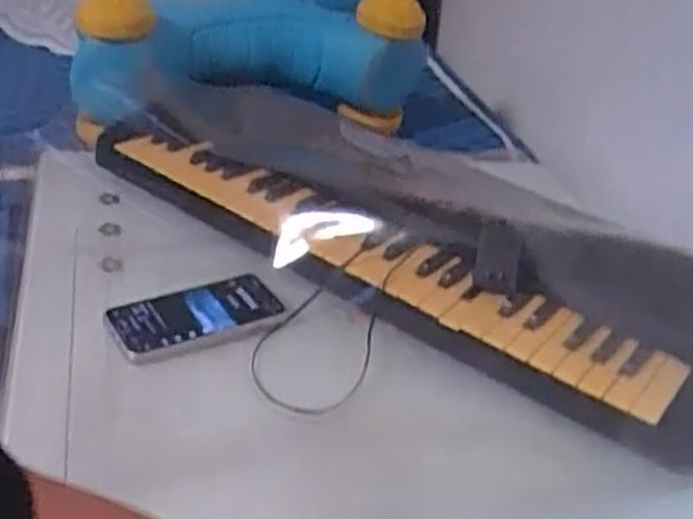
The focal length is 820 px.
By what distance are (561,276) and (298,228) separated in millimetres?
273

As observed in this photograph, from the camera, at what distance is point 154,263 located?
2.838 ft

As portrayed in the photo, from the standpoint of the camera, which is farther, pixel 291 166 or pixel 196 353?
pixel 291 166

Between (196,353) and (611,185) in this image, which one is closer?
(196,353)

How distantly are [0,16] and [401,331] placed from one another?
95.3cm

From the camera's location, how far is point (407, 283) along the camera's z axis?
826 mm

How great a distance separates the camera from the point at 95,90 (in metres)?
1.04

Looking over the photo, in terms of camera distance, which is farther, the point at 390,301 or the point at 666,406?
the point at 390,301

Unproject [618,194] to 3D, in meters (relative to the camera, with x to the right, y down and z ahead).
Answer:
(0.354, -0.085, 1.085)

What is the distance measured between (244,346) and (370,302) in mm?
137

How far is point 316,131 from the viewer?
3.408 ft

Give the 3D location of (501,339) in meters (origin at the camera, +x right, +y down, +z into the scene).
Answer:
(0.140, 0.073, 0.750)

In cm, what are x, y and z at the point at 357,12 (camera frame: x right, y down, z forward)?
(1.6, -38.4, 127.1)

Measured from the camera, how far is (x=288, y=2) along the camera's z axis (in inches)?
48.90

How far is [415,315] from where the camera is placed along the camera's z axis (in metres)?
0.78

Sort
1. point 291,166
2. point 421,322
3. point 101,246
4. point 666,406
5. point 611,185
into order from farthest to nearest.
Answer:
1. point 611,185
2. point 291,166
3. point 101,246
4. point 421,322
5. point 666,406

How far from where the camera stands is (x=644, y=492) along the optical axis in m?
0.64

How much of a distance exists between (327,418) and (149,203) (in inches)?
14.72

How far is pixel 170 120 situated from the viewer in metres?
1.00

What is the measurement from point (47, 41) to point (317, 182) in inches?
27.83

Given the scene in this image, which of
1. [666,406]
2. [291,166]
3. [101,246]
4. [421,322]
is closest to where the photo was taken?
[666,406]

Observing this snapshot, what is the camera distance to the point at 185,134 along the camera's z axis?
992 mm

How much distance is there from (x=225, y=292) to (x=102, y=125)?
38.9cm
